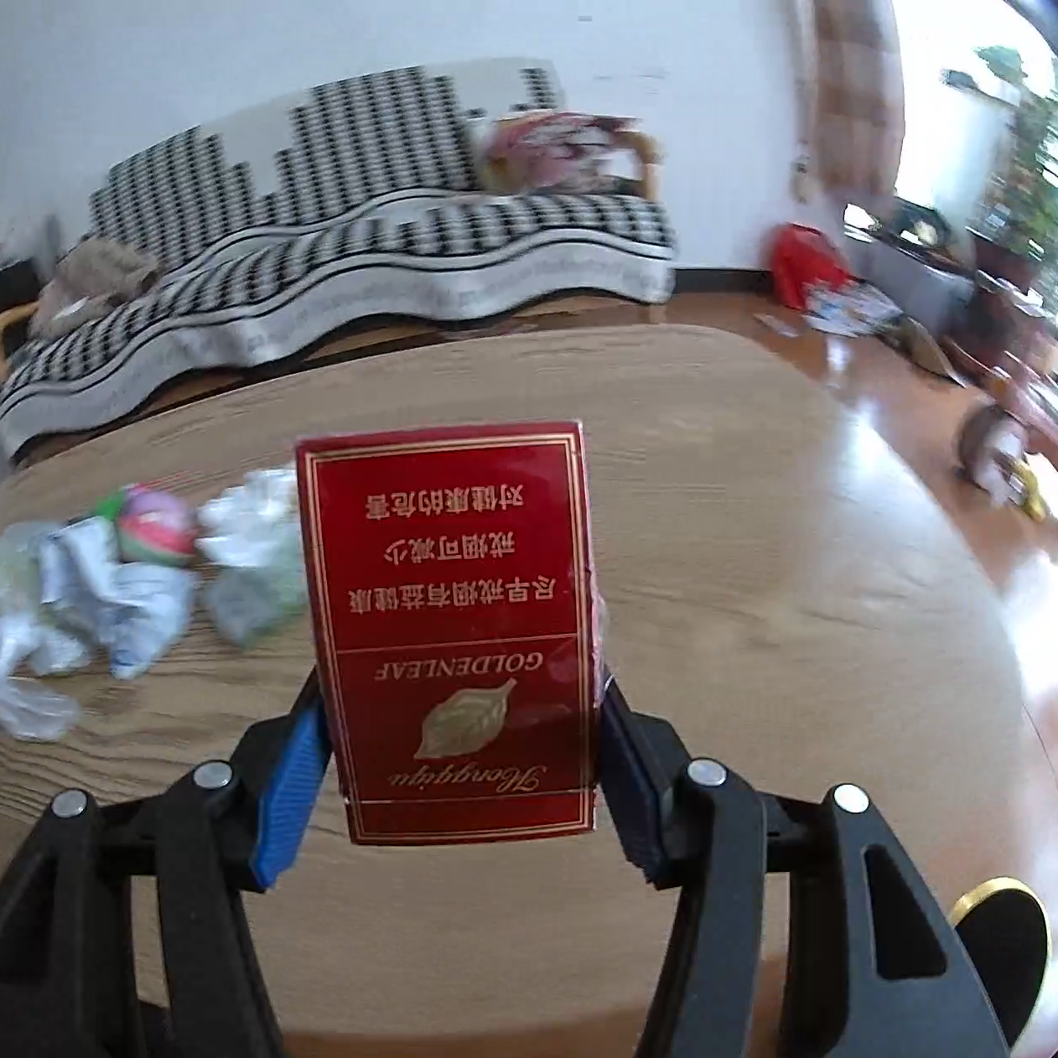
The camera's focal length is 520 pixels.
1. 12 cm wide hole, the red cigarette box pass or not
Yes
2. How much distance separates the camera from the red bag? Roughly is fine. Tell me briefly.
Roughly 147 cm.
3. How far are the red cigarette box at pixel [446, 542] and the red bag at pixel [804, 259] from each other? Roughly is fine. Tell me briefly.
Somewhere around 226 cm.
